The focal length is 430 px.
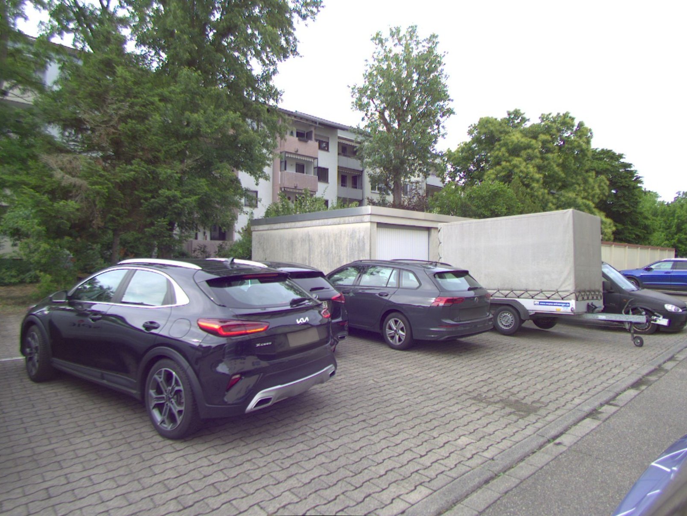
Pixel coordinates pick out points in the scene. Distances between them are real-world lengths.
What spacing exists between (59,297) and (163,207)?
25.2 ft

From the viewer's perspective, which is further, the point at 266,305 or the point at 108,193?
the point at 108,193

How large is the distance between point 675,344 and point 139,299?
30.2 feet

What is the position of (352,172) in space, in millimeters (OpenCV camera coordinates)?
(908, -8155, 42370)

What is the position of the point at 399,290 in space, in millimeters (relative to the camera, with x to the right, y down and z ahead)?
(960, 545, 7384)

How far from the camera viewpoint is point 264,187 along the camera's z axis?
33.0m

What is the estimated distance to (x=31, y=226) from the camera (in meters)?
10.0

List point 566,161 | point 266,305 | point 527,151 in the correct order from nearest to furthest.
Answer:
point 266,305 → point 527,151 → point 566,161

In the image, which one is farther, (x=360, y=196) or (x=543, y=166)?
(x=360, y=196)

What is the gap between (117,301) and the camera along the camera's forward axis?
4250 millimetres

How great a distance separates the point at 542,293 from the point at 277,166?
26.8m

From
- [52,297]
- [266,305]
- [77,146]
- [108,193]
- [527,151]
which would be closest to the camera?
[266,305]

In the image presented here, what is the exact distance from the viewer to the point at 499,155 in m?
33.1

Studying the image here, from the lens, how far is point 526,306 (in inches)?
350

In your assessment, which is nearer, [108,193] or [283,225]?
[108,193]

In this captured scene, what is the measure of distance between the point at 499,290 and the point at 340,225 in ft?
14.5

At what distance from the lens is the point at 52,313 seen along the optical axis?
15.6 ft

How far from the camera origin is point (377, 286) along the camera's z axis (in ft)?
25.7

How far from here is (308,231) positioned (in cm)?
1273

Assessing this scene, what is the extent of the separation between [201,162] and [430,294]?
13.8 meters

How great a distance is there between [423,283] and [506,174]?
28.2 metres

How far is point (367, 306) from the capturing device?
7.87 meters

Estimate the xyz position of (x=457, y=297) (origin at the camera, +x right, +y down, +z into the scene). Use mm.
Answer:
(1816, 609, 6908)
